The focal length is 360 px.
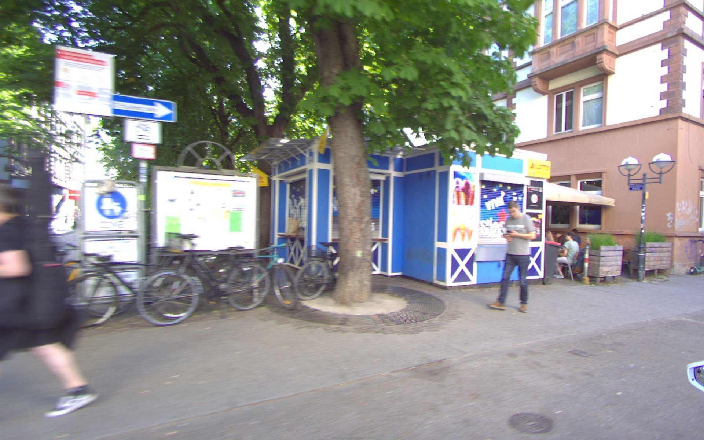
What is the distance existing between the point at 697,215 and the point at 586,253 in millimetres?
7416

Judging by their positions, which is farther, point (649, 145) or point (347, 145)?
point (649, 145)

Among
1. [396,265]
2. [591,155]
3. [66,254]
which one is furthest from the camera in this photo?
[591,155]

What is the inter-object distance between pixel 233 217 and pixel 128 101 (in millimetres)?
2091

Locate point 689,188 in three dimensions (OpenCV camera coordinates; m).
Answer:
(11.74, -1.14, 12.65)

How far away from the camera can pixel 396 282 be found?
28.8ft

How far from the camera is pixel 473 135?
17.5 feet

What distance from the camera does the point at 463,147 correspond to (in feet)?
22.7

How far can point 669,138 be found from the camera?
1199cm

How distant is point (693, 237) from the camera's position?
13.0 meters

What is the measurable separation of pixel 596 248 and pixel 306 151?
8106 millimetres

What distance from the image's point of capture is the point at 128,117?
5.02 meters

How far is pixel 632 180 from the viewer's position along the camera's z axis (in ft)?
41.4

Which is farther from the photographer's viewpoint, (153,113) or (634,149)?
(634,149)

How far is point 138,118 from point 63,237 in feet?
9.99

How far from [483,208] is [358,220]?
3.31m

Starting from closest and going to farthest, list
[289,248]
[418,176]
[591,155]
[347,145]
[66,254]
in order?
[66,254]
[347,145]
[418,176]
[289,248]
[591,155]

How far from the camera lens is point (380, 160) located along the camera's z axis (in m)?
8.58

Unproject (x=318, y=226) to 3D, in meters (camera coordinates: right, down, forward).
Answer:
(-0.79, 0.08, 7.82)

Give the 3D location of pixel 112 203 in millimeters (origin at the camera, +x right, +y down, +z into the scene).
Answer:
(-3277, -251, 4878)

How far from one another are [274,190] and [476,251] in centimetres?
559

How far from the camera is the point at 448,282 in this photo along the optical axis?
764cm

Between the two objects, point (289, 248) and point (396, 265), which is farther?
point (289, 248)
